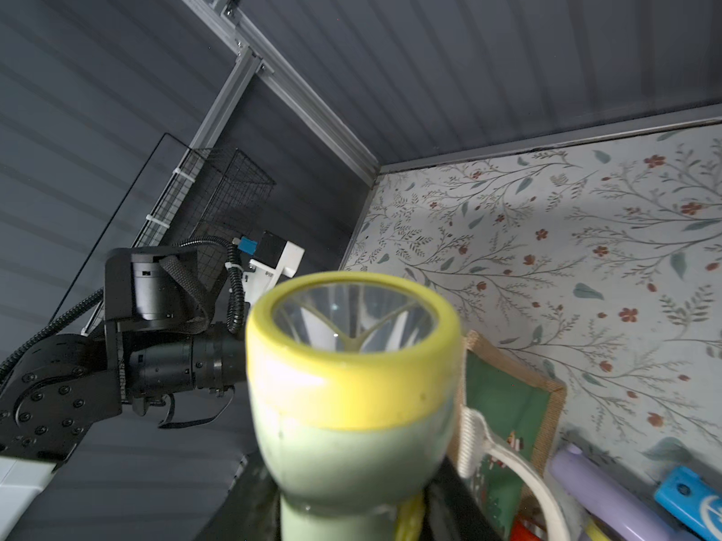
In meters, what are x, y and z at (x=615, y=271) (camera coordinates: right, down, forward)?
(0.301, 0.001, 0.369)

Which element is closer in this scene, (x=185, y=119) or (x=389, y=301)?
(x=389, y=301)

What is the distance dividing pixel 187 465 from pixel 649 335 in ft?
2.542

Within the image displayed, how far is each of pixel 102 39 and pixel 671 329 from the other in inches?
32.44

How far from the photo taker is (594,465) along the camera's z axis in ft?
0.986

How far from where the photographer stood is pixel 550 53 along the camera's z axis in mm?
404

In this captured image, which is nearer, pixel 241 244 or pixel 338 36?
pixel 241 244

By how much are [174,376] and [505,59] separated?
21.59 inches

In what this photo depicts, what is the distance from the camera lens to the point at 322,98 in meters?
0.669

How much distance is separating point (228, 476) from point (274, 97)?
78.1cm

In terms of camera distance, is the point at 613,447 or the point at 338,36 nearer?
the point at 613,447

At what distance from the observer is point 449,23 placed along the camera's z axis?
16.51 inches

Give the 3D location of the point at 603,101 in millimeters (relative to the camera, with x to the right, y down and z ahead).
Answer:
(343, -224, 436)

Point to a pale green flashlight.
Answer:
[351, 375]

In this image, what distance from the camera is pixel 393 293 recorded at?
0.293ft

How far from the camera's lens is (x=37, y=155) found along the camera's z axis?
41.5 centimetres

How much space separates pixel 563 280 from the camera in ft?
1.317

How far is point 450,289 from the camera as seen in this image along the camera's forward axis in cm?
50.7
